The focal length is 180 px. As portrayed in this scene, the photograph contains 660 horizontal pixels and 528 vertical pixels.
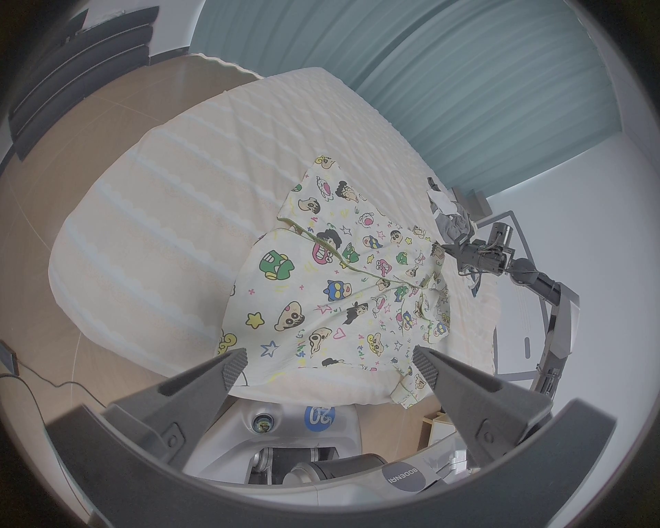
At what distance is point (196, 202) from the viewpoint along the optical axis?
21.6cm

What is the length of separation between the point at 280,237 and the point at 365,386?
31.2 cm

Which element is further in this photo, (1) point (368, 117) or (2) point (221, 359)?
(1) point (368, 117)

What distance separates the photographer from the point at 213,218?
22.6 cm

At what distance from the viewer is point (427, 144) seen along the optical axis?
125.2cm

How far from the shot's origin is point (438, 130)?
43.95 inches

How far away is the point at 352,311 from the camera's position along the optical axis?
30.6 cm

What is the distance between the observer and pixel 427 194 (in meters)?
0.838

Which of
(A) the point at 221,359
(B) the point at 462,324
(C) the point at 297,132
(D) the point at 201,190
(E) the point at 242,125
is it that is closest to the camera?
(A) the point at 221,359

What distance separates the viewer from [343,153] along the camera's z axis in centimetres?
47.8

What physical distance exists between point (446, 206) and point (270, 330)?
97.3 centimetres

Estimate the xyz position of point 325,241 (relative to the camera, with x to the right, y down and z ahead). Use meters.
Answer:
(-0.008, -0.038, 0.300)

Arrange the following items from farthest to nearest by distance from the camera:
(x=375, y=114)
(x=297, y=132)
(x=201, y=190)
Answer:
(x=375, y=114) > (x=297, y=132) > (x=201, y=190)

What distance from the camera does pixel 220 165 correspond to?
0.256m

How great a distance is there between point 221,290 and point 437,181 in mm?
1467

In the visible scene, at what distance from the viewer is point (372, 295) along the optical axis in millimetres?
350

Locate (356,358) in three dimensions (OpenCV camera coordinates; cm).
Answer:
(4.8, 16.3, 28.6)

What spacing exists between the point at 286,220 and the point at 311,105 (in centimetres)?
52.2

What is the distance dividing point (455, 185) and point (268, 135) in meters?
2.023

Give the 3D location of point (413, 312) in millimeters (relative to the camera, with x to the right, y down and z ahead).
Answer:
(218, 125, 427)

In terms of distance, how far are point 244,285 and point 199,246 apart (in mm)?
81

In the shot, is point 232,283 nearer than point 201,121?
Yes

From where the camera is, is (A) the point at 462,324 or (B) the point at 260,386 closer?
(B) the point at 260,386
